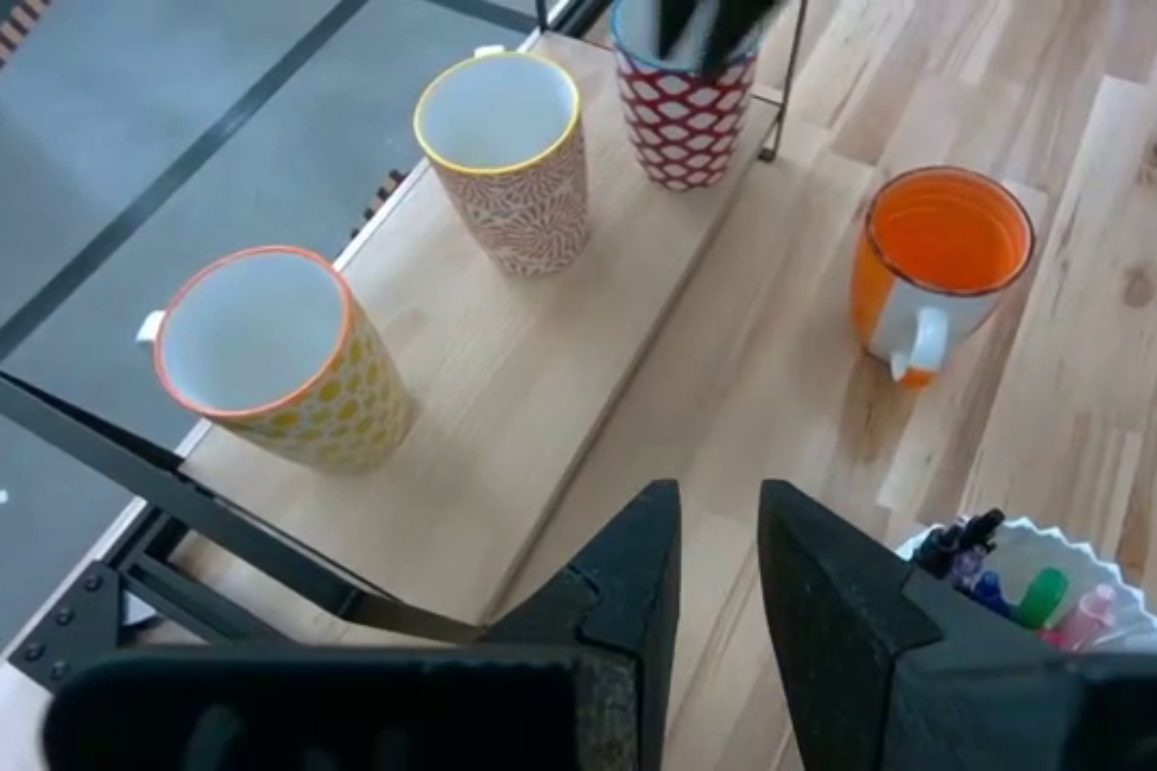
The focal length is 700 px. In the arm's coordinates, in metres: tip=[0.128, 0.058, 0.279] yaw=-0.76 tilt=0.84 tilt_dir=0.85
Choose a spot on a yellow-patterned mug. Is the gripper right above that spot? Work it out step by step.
Yellow-patterned mug: at (264, 352)
Where the gripper would land: (709, 685)
Error right in the image ≈ -0.205 m
Error up in the image ≈ 0.131 m
Image right, in the arm's axes = (cos(yaw), sin(yaw)) = (cos(-0.76), sin(-0.76)) = (0.725, -0.689)
Image up, in the arm's axes = (-sin(yaw), cos(yaw)) = (0.689, 0.725)
Move = error right × image right + error up × image up = -0.205 × (0.725, -0.689) + 0.131 × (0.689, 0.725) = (-0.058, 0.236) m
Goal = tip + move = (0.128, 0.058) + (-0.058, 0.236) = (0.070, 0.294) m
Length of the move = √((-0.058)² + 0.236²) = 0.243 m
Lined up (within 0.02 m)? 0.243 ≥ 0.02, so no
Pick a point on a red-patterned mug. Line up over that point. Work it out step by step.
Red-patterned mug: at (688, 97)
Where the gripper would land: (709, 685)
Error right in the image ≈ -0.006 m
Error up in the image ≈ 0.282 m
Image right, in the arm's axes = (cos(yaw), sin(yaw)) = (cos(-0.76), sin(-0.76)) = (0.725, -0.689)
Image up, in the arm's axes = (-sin(yaw), cos(yaw)) = (0.689, 0.725)
Move = error right × image right + error up × image up = -0.006 × (0.725, -0.689) + 0.282 × (0.689, 0.725) = (0.190, 0.209) m
Goal = tip + move = (0.128, 0.058) + (0.190, 0.209) = (0.318, 0.267) m
Length of the move = √(0.190² + 0.209²) = 0.282 m
Lined up before moving (within 0.02 m)? 0.282 ≥ 0.02, so no
